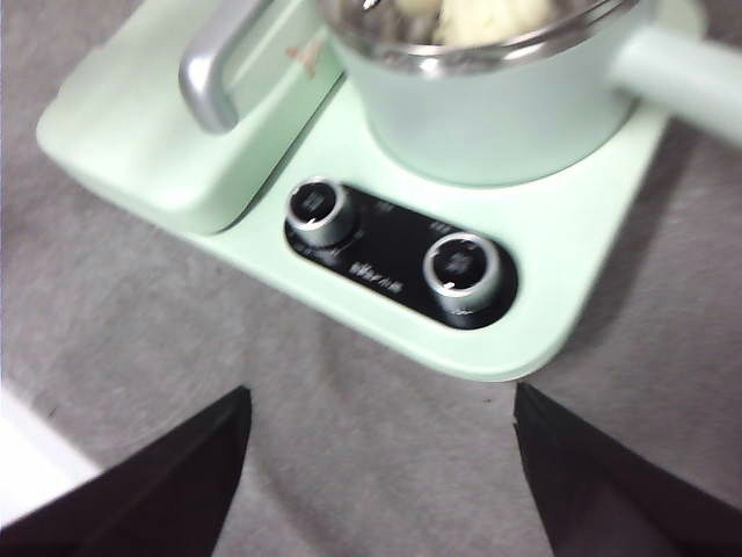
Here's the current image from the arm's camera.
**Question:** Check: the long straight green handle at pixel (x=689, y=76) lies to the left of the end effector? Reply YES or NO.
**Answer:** NO.

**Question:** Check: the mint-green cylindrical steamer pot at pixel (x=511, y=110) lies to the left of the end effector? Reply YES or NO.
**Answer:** NO.

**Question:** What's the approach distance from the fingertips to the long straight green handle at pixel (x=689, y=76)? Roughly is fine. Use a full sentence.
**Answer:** In the pointing direction, the distance still to close between the jaws and the long straight green handle at pixel (x=689, y=76) is 11 centimeters.

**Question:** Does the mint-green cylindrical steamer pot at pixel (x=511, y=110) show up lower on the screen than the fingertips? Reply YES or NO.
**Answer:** NO.

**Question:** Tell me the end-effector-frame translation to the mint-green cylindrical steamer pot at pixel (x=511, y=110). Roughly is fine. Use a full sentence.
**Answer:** Measured from the fingertips in the tool frame, the mint-green cylindrical steamer pot at pixel (x=511, y=110) lies 6 centimeters right, 6 centimeters up and 13 centimeters forward.

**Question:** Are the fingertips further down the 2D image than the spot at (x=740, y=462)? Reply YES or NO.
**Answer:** NO.

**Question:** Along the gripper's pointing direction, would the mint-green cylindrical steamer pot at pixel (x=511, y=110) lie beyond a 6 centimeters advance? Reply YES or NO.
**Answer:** YES.

